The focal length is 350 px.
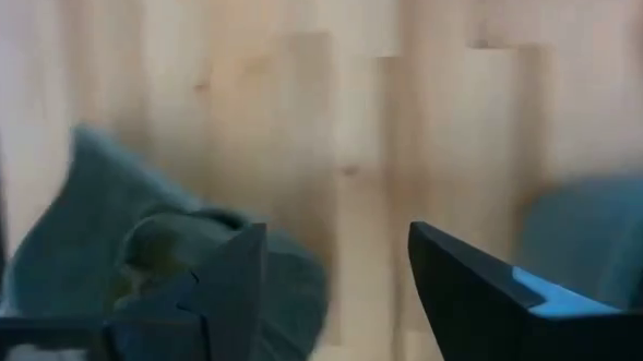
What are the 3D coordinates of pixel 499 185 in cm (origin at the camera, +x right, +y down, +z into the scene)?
(12.3, 0.4, 24.9)

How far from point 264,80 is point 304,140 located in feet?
0.169

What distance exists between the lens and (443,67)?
0.247 meters

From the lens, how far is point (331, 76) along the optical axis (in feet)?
0.837

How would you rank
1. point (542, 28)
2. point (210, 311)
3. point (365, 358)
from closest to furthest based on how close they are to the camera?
point (210, 311) → point (542, 28) → point (365, 358)

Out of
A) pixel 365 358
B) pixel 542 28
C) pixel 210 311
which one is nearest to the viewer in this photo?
pixel 210 311

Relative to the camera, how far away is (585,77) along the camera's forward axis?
0.232m

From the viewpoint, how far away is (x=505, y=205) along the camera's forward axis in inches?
9.79

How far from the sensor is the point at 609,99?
22.9 cm

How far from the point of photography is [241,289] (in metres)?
0.075

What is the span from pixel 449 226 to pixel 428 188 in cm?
3.1

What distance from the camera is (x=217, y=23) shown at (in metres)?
0.253

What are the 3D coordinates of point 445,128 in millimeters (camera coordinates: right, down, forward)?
(86, -36, 251)

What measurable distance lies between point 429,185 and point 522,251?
7.7 cm

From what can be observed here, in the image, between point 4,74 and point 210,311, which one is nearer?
point 210,311

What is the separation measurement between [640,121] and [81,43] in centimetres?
39.7

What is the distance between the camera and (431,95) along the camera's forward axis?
25.0 cm

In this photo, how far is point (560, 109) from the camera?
23.8 centimetres

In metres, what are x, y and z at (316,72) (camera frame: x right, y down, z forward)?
(-0.004, -0.077, 0.254)

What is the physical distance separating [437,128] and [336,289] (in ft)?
0.462

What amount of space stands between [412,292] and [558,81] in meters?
0.175

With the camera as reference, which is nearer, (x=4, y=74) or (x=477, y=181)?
(x=477, y=181)
